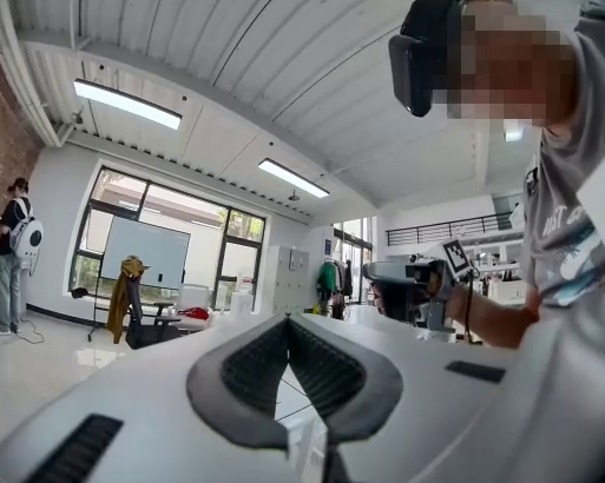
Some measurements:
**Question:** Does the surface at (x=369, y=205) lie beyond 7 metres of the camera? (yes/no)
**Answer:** no

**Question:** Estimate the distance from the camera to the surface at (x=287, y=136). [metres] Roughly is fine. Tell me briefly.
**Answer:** Depth: 1.8 metres.

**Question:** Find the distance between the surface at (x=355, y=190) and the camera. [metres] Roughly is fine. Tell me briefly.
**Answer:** The depth is 2.8 metres.

